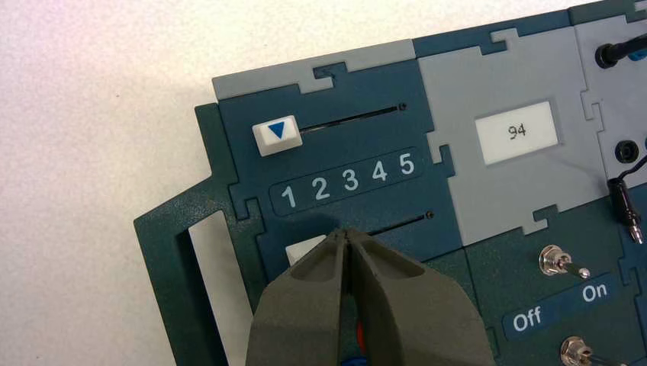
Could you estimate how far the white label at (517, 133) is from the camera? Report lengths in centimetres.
Close to 18.0 centimetres.

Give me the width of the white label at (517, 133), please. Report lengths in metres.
0.025 metres

